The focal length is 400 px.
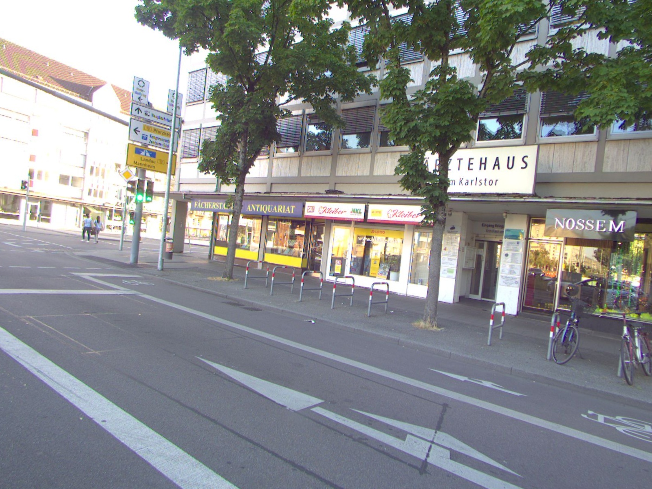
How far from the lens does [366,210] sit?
49.9 ft

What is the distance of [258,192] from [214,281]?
182 inches

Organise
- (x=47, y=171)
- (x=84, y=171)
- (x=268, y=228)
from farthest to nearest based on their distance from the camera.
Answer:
1. (x=84, y=171)
2. (x=47, y=171)
3. (x=268, y=228)

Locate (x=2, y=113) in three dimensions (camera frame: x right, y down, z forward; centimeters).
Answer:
(-3720, -1455, 4723)

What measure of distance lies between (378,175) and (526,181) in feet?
18.8

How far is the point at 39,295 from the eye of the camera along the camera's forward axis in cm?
767

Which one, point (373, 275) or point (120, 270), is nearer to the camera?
point (120, 270)

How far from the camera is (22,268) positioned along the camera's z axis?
11.1 m

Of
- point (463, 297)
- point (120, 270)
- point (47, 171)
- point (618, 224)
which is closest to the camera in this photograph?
point (618, 224)

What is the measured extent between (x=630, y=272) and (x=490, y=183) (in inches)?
186

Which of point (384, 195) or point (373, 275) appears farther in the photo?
point (373, 275)

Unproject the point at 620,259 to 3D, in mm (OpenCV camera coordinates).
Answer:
(8329, 412, 11225)

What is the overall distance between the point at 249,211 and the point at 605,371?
1320cm

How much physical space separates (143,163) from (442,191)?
1202cm

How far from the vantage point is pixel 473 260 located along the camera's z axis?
47.4ft

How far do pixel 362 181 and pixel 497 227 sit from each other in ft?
17.0

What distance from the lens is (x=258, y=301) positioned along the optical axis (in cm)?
1016

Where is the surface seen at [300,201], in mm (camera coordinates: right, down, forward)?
(-977, -1590, 15528)

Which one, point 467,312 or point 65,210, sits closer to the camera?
point 467,312

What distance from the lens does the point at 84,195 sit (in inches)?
2165

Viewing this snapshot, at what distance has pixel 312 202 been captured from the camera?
14756 millimetres

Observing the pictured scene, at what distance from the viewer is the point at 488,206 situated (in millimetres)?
11199

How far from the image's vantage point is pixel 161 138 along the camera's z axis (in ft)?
53.3
